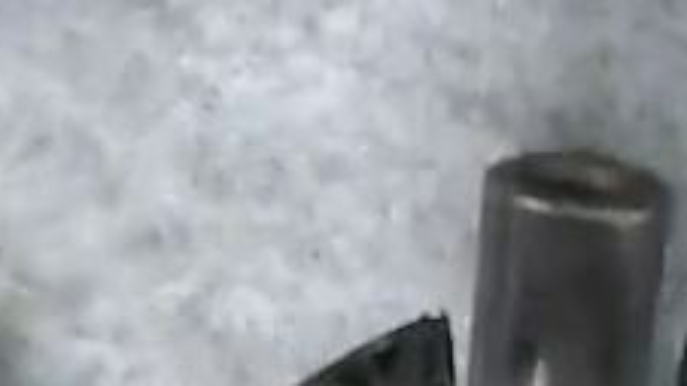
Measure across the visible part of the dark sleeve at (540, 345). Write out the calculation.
Actual size ≈ 1.7 cm
Endpoints: (468, 338), (652, 356)
Size in the image = √((652 − 468)² + (356 − 338)²) = 185 px
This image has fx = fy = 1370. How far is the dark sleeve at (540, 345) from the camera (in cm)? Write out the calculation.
Distance = focal length × actual size / size in the image = 1370 × 1.7 / 185 = 12.6 cm
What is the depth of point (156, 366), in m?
0.149
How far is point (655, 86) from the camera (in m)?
0.140
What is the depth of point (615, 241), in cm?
12.0
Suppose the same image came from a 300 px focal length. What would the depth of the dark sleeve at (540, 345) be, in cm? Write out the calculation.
Distance = focal length × actual size / size in the image = 300 × 1.7 / 185 = 2.8 cm
